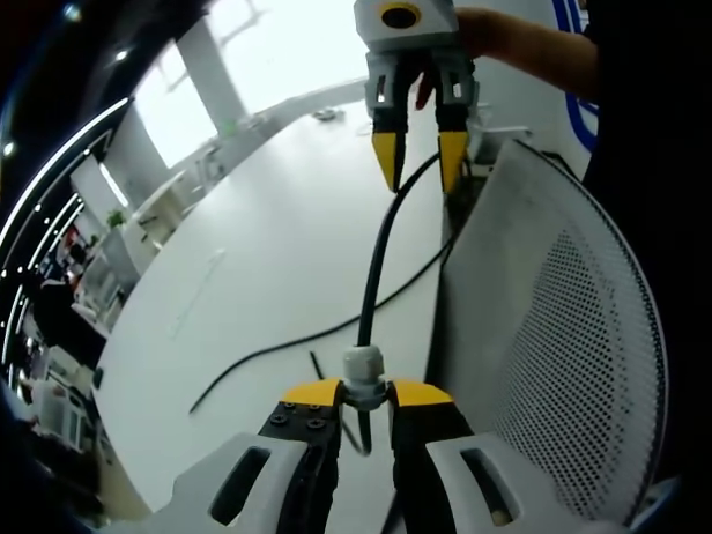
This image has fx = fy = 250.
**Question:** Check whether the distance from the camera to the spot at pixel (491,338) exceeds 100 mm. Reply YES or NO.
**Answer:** YES

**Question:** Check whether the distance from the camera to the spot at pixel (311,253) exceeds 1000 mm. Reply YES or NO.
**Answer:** NO

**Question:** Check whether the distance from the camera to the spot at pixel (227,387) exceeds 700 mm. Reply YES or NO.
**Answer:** NO

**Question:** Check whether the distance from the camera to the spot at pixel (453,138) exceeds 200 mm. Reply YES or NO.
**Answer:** NO

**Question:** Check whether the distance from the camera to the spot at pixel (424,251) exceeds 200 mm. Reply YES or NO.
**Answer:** YES

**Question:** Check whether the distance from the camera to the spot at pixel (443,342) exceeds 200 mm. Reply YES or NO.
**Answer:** YES

